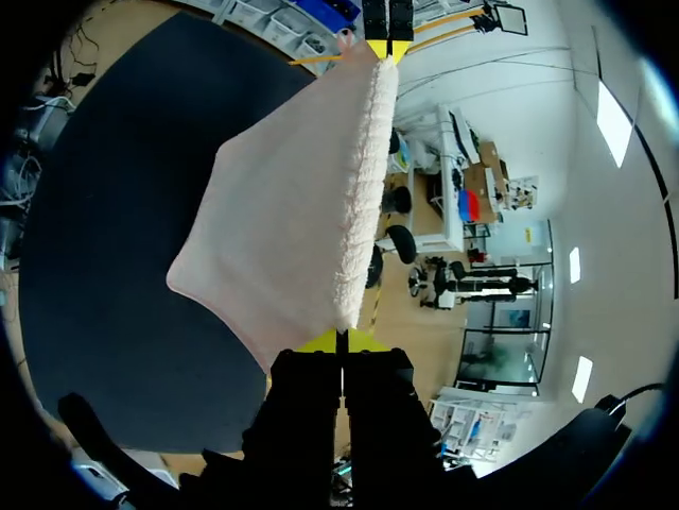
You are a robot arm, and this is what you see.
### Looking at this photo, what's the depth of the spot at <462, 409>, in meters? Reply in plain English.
Seen from the camera, the spot at <462, 409> lies at a depth of 2.243 m.

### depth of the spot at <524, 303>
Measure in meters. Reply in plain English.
Measured from the camera, the spot at <524, 303> is 2.933 m away.

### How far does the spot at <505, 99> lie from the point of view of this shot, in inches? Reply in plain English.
The spot at <505, 99> sits 52.4 in from the camera.

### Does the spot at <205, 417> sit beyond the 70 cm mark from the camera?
no

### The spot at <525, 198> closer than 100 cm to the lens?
no

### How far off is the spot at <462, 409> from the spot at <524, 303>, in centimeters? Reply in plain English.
The segment joining the spot at <524, 303> and the spot at <462, 409> has a length of 213.0 cm.

